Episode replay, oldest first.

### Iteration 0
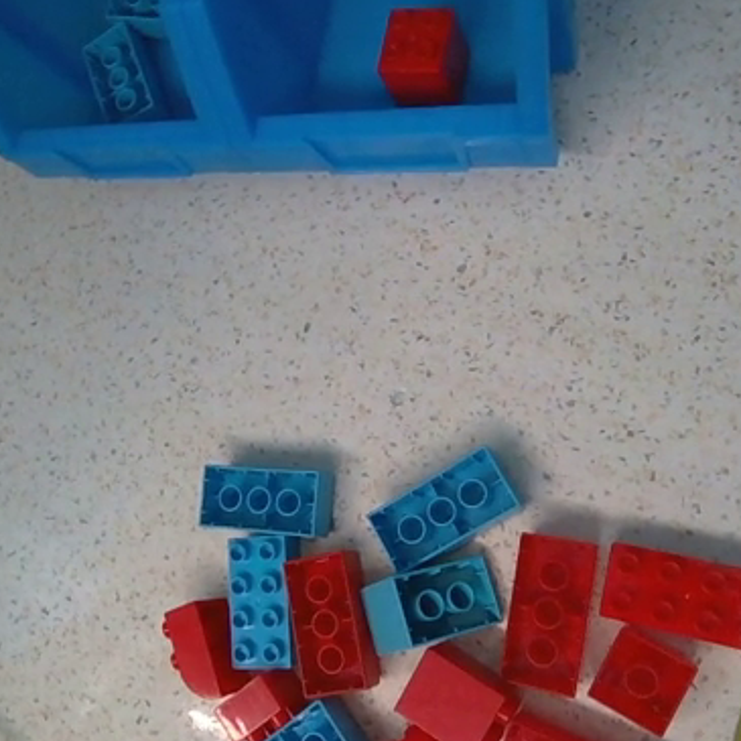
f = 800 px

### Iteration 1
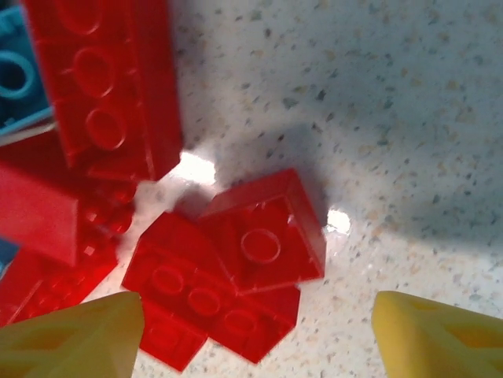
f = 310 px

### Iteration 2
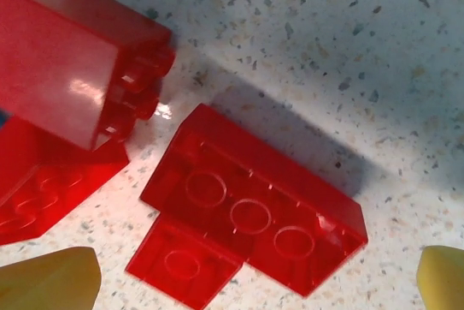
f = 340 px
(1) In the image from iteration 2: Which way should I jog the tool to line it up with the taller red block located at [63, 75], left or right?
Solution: left
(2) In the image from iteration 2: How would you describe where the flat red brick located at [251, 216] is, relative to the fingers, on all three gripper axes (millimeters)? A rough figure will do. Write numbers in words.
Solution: two millimetres left / five millimetres up / fourteen millimetres forward
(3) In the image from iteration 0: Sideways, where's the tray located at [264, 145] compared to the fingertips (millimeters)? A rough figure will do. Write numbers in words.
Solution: thirty-three millimetres left
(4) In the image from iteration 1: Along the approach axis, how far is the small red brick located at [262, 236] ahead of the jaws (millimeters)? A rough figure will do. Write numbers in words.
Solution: thirteen millimetres
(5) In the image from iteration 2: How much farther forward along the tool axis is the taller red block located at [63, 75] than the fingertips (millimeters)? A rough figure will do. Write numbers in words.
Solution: eleven millimetres
